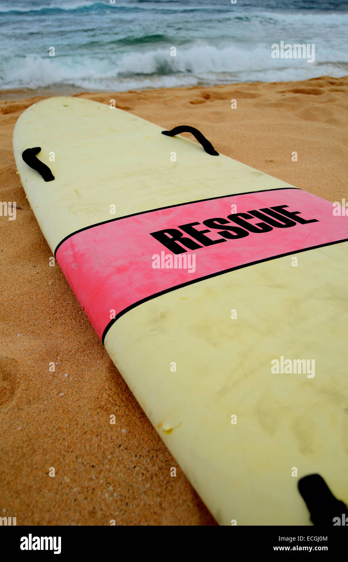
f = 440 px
Operator: How far into the scene is the black rubber grip at column 195, row 135, counting from the camera, in centimetres?
Robot: 126
